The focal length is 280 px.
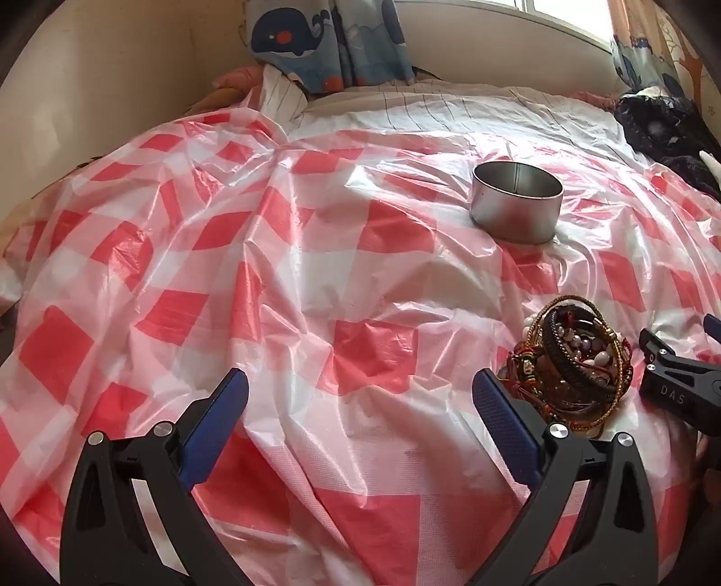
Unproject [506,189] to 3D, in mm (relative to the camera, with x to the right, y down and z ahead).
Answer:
(170, -120, 272)

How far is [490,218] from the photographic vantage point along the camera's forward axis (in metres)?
0.236

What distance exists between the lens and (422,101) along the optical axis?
2.115 feet

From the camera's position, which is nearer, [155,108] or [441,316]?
[441,316]

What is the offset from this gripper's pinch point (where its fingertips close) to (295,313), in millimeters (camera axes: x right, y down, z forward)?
(-43, -21, 58)

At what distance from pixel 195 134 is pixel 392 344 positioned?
468mm

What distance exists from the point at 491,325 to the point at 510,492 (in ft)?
0.370

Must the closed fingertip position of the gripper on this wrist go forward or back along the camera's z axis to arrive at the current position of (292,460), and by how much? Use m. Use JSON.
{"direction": "back", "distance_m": 0.023}

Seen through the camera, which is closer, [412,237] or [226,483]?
[226,483]

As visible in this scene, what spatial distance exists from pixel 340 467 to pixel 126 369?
166mm

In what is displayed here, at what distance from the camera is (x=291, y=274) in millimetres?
211

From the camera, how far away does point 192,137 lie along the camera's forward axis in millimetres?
347

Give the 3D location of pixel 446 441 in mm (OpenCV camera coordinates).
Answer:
(42, 71, 115)

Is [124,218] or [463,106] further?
[463,106]

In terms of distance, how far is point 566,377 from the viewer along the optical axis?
11.8cm

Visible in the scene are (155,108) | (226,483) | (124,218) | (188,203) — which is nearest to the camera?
(226,483)

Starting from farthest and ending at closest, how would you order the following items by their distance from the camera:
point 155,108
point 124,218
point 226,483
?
point 155,108 > point 124,218 > point 226,483

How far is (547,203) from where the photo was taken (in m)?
0.198

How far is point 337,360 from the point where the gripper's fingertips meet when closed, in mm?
35

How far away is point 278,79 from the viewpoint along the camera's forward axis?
0.587 meters

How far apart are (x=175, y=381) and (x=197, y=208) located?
24.9 centimetres

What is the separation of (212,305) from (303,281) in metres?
0.079

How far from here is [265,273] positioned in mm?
207

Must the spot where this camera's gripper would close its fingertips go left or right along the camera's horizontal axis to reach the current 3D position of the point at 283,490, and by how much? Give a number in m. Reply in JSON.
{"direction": "left", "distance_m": 0.035}

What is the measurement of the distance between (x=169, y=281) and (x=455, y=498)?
0.276m

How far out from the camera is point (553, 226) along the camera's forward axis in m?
0.219

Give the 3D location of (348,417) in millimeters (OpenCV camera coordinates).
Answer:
(-5, 63, 133)
